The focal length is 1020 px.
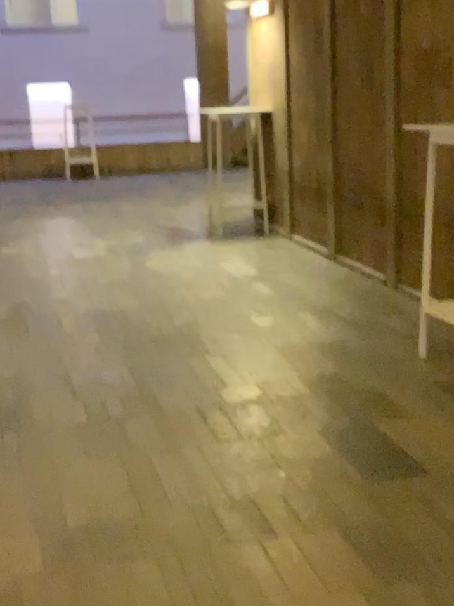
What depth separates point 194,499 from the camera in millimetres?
3495

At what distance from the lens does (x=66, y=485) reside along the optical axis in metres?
3.66

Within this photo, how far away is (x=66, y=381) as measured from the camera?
4.88 meters

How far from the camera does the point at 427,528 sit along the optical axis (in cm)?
322

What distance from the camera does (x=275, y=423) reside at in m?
4.22

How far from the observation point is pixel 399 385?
4671 mm

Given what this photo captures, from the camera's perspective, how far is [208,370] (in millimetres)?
4951

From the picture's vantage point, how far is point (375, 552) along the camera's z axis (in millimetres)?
3074
